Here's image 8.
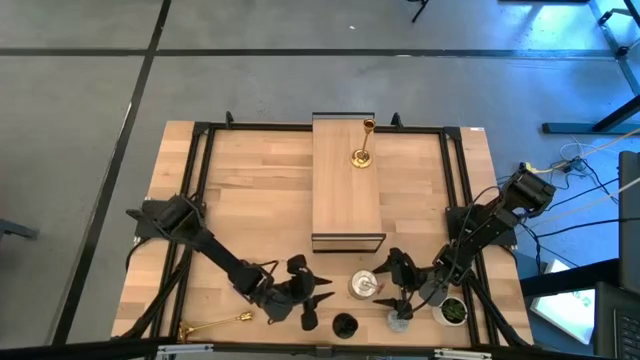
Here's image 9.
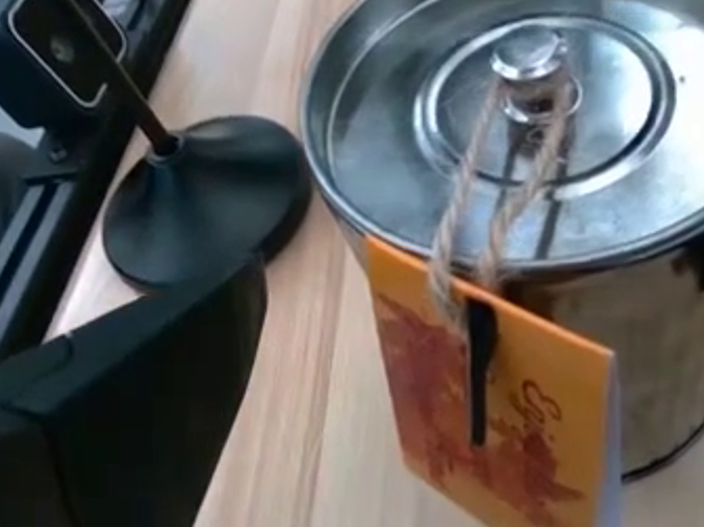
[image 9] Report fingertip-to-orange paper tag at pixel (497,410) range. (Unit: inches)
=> 1.1
